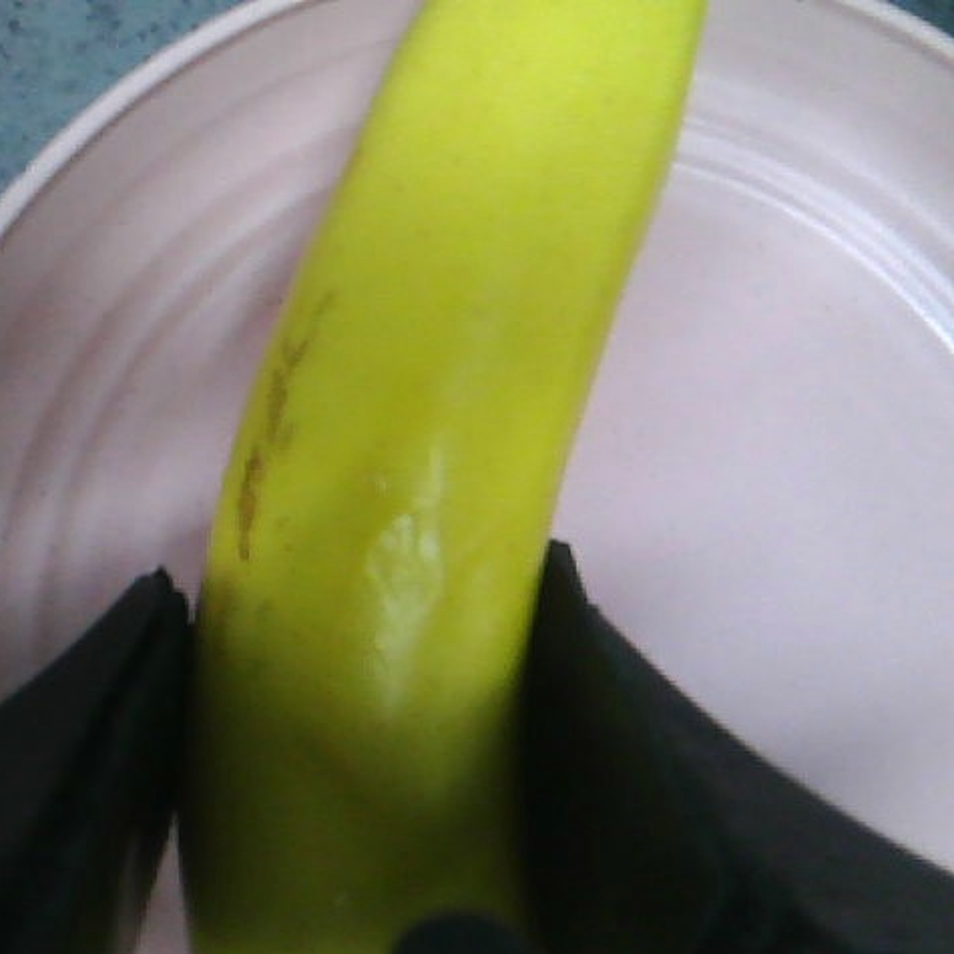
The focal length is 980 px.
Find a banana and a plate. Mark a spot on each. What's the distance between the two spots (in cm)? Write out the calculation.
Banana: at (418, 396), depth ≈ 11.0 cm
Plate: at (788, 511), depth ≈ 15.2 cm
Offset in the image plane ≈ 6.1 cm
Depth offset = 15.2 - 11.0 = 4.2 cm
Distance = √(offset in the image plane² + depth offset²) = √(6.1² + 4.2²) = 7.4 cm
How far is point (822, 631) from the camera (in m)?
0.150
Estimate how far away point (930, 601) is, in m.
0.151
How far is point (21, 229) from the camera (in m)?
0.123
